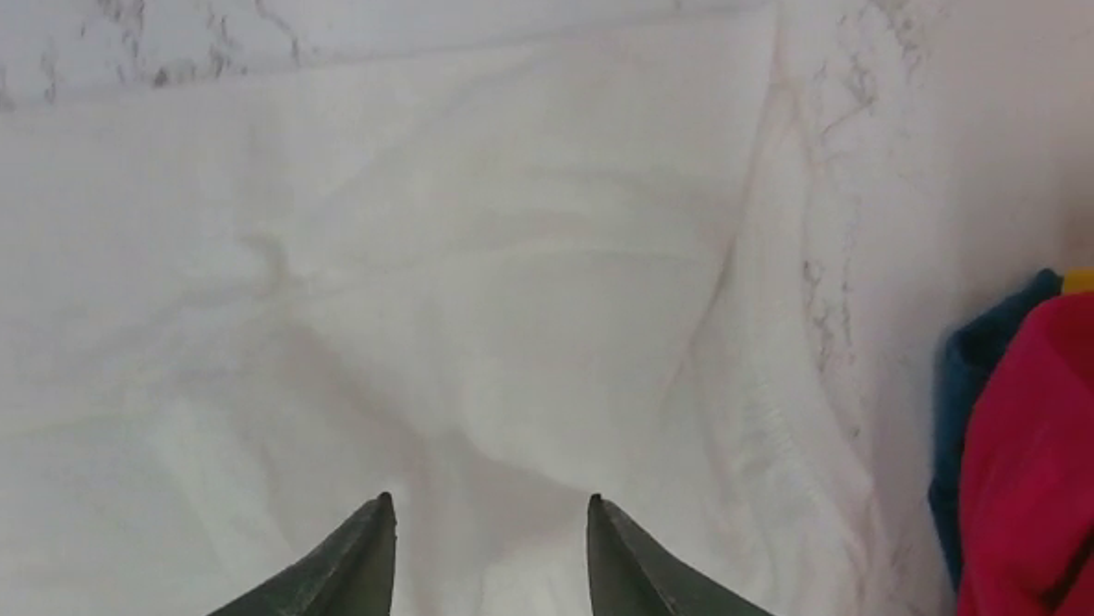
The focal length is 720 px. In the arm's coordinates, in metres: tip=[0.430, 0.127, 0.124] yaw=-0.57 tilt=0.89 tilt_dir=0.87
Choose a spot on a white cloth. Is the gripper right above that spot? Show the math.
White cloth: pixel (217, 313)
Going straight down, the gripper lands at: (446, 477)
Offset right in the picture ≈ -0.079 m
Offset up in the picture ≈ 0.058 m
Picture right, in the arm's axes = (cos(yaw), sin(yaw)) = (cos(-0.57), sin(-0.57)) = (0.842, -0.540)
Picture up, in the arm's axes = (-sin(yaw), cos(yaw)) = (0.540, 0.842)
Move = offset right × picture right + offset up × picture up = -0.079 × (0.842, -0.540) + 0.058 × (0.540, 0.842) = (-0.035, 0.091) m
New position = tip + move = (0.430, 0.127) + (-0.035, 0.091) = (0.395, 0.218) m
Length of the move = √((-0.035)² + 0.091²) = 0.097 m
Lined up (within 0.02 m)? 0.097 ≥ 0.02, so no
